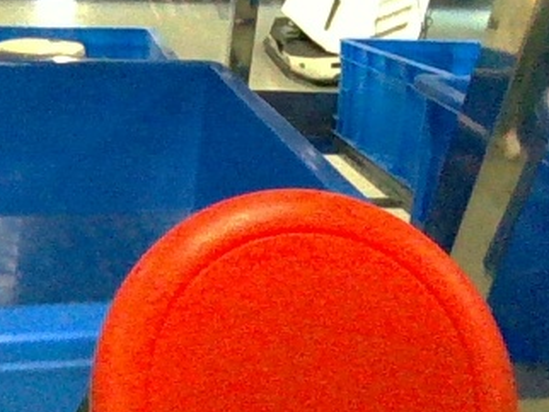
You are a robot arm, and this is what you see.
the red button at (x=304, y=392) ↔ the spot at pixel (x=237, y=353) distance: 0.3 in
est. distance the spot at pixel (x=249, y=5) to the spot at pixel (x=488, y=164): 28.8 in
the spot at pixel (x=186, y=368) to the spot at pixel (x=352, y=365) straight line: 0.6 in
measured depth of the spot at pixel (x=249, y=5): 41.8 in
farther from viewpoint the red button at (x=304, y=392) vs the spot at pixel (x=534, y=126): the spot at pixel (x=534, y=126)
